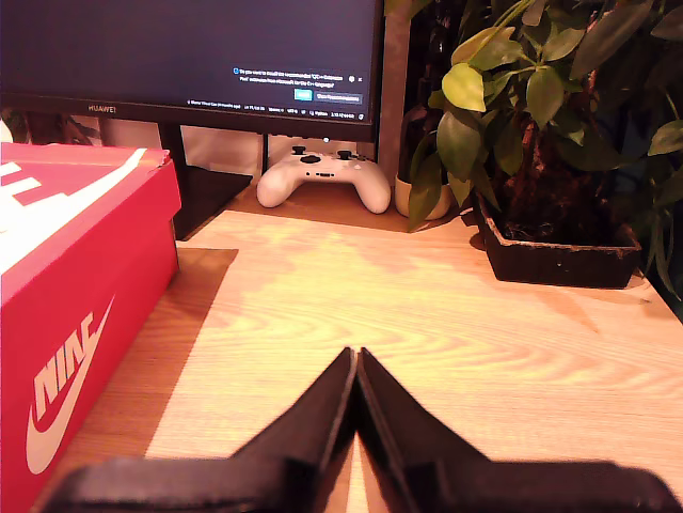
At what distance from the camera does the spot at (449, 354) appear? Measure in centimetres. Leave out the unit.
35.4
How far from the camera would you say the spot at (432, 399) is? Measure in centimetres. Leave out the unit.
31.5
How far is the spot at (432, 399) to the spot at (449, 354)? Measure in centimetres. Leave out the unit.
4.8
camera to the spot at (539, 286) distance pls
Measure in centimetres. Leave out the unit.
43.6
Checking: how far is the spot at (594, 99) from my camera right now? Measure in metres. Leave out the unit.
0.375
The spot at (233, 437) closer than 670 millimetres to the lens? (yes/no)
yes
